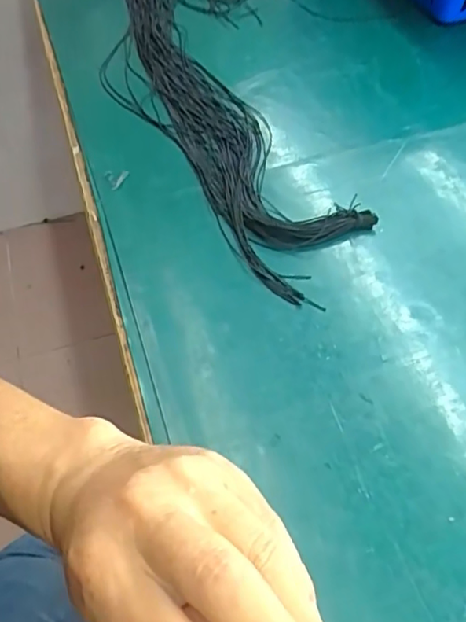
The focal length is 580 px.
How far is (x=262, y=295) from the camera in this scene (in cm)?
47.1

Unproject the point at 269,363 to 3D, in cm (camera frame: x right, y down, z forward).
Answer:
(2.6, 3.9, 43.6)

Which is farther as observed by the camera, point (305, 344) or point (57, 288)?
point (57, 288)

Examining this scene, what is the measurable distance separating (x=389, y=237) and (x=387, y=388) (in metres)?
0.143

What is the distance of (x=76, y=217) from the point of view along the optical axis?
5.277ft

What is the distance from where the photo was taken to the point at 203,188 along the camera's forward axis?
0.542 metres

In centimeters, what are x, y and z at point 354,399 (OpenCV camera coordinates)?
(8.5, 6.2, 41.9)

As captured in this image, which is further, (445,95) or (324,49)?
(324,49)

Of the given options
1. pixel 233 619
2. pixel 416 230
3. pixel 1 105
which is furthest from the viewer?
pixel 1 105

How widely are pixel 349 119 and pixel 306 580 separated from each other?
1.556 ft

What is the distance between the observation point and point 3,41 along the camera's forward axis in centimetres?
108.4

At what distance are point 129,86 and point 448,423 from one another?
0.483 metres

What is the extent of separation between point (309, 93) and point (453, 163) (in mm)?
170

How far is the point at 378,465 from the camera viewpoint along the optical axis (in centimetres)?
39.2

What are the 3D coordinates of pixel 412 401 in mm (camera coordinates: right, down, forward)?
(124, 62, 416)

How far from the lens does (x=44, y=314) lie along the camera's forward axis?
147.4 cm

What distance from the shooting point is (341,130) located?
1.899 ft

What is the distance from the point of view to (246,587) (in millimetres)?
187

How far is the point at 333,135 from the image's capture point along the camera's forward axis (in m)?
0.576

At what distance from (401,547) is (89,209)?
0.370 metres

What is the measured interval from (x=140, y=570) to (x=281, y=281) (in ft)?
1.000

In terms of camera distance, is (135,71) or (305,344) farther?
(135,71)

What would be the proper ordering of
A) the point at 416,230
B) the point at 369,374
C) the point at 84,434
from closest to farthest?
the point at 84,434 → the point at 369,374 → the point at 416,230
